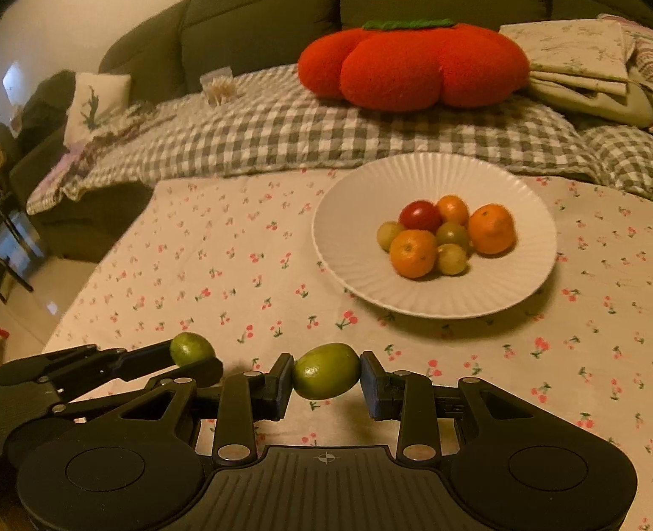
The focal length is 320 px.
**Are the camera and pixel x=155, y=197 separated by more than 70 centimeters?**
No.

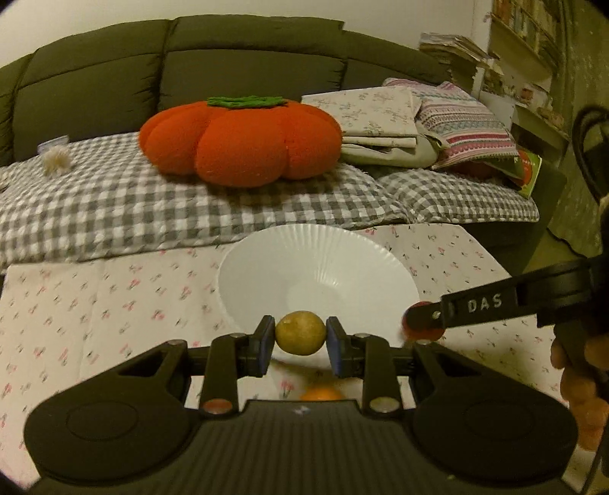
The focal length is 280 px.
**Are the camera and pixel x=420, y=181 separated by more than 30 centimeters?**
Yes.

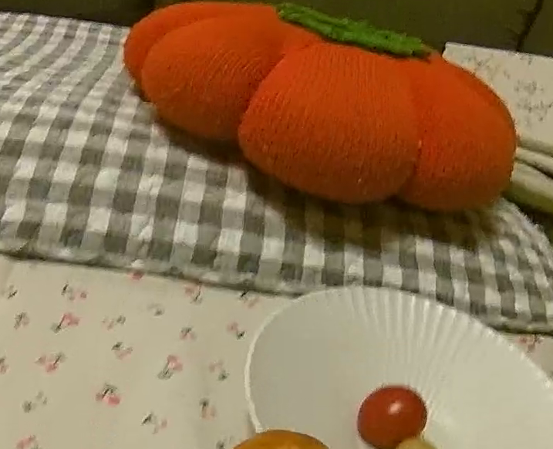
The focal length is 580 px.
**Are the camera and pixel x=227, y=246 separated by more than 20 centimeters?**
Yes.

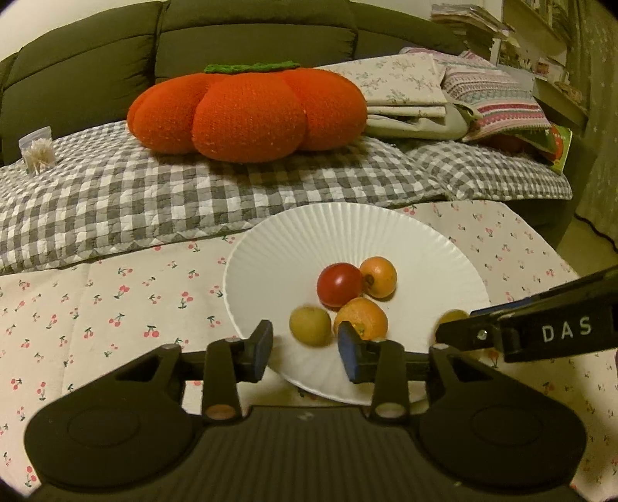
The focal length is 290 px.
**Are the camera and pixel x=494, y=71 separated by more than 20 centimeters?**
Yes.

